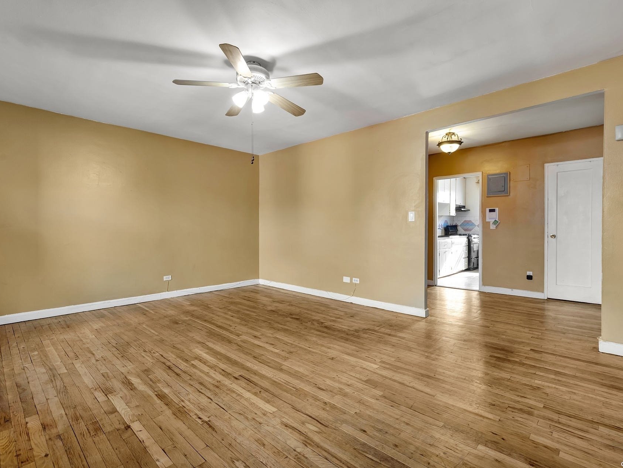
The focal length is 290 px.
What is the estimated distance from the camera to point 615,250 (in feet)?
9.02

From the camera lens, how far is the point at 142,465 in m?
1.44

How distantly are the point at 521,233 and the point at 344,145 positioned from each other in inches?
141

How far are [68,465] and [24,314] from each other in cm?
339

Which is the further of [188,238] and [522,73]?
[188,238]

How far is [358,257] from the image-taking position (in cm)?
471

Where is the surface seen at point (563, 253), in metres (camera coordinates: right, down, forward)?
(4.19, 0.33, 4.82)

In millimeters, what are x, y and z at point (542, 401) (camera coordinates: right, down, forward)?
(1595, 1155, 1999)

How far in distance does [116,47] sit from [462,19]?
2.87 meters

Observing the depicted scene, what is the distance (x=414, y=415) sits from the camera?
185cm

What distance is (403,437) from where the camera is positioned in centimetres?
165

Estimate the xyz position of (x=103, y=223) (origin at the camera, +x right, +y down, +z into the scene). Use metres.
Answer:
(-3.17, -0.16, 4.36)

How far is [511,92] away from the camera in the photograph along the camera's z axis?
10.7ft

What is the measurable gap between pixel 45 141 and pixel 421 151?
16.8 ft

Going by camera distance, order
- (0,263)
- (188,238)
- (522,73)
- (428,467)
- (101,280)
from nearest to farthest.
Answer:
1. (428,467)
2. (522,73)
3. (0,263)
4. (101,280)
5. (188,238)

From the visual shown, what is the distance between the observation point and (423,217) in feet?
12.9

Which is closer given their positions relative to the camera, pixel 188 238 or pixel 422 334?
pixel 422 334

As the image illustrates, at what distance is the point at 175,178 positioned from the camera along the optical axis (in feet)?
16.8

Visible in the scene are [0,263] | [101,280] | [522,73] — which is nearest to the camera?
[522,73]

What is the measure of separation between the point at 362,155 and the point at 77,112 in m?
4.12

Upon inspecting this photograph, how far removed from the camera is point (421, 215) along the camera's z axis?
396cm

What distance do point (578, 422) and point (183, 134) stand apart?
5719mm

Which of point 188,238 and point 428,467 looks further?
point 188,238
